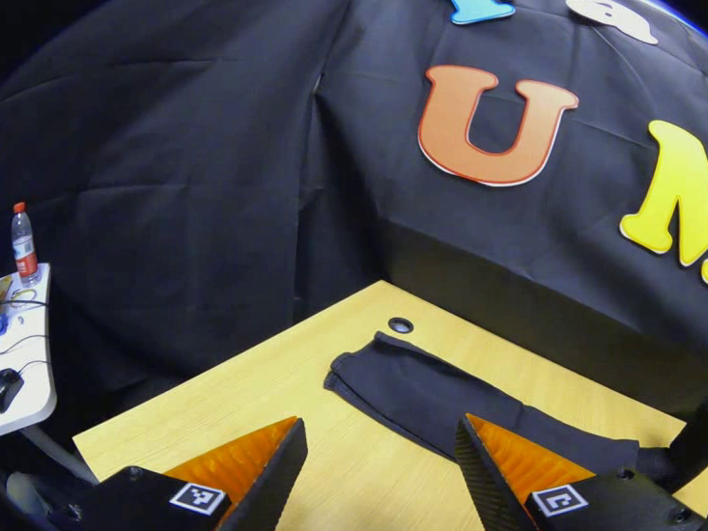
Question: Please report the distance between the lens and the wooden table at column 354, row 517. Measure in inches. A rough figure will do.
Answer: 9 in

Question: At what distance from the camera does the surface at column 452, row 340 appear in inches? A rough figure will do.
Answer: 23 in

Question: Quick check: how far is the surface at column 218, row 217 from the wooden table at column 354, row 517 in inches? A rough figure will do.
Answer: 28 in

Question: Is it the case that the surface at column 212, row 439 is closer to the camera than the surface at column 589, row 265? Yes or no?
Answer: yes

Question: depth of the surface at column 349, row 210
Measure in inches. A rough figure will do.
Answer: 31 in

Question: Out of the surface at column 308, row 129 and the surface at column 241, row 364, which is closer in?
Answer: the surface at column 241, row 364

